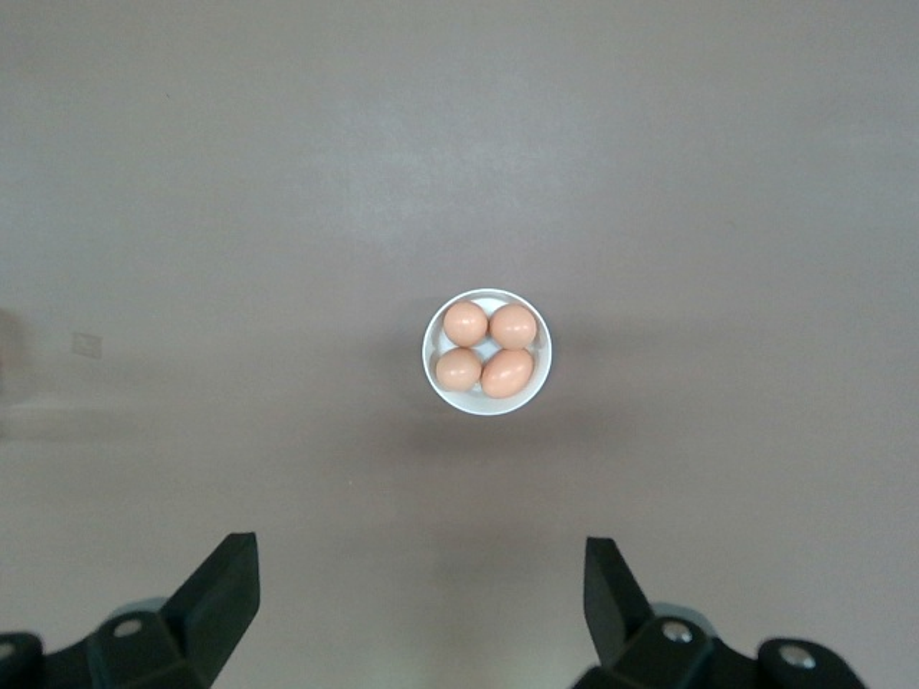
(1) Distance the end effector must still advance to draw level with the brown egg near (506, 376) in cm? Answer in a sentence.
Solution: Along the gripper's pointing direction, the brown egg near (506, 376) lies ahead of the fingertips by 34.6 cm.
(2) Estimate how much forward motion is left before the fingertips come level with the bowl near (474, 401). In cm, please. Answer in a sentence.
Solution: The approach depth from the fingertips to the bowl near (474, 401) is about 36.8 cm.
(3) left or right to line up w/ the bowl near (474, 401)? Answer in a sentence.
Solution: Horizontally, the bowl near (474, 401) is offset from the gripper to the right.
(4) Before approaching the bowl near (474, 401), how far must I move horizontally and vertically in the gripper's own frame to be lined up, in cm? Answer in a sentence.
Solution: In the gripper's frame, pointing the fingers straight at the bowl near (474, 401) calls for a shift of 2.5 cm right and 3.5 cm down.
